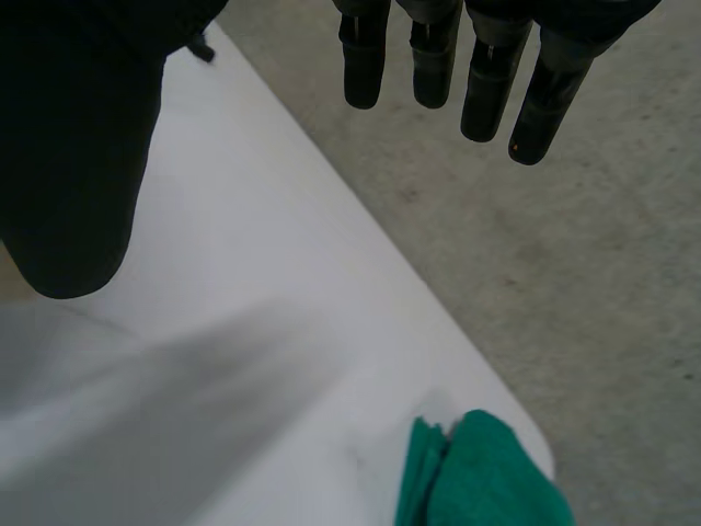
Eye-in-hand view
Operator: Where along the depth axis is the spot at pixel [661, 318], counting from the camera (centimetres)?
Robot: 56.7 cm or so.
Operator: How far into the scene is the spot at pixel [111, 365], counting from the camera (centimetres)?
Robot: The camera is 24.9 cm from the spot at pixel [111, 365].
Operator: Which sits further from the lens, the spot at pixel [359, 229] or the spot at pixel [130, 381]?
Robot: The spot at pixel [359, 229] is further away.
